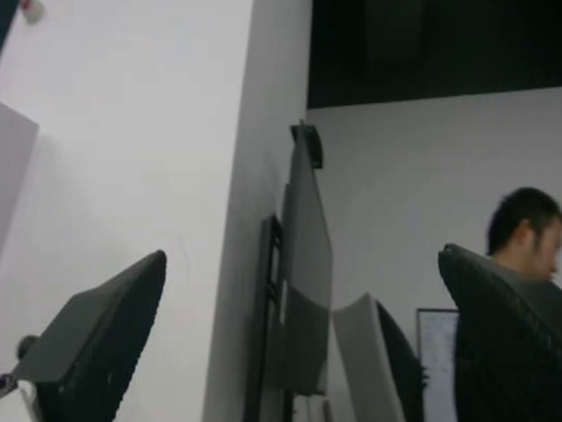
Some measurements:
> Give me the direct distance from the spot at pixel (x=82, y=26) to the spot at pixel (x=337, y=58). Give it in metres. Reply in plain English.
Around 2.40 meters, point to point.
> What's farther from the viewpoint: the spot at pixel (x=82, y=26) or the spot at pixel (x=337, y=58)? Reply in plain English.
Farther: the spot at pixel (x=337, y=58)
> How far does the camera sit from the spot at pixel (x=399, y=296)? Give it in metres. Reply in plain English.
Close to 2.93 meters.
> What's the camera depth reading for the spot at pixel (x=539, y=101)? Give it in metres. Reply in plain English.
I'd say 3.17 meters.
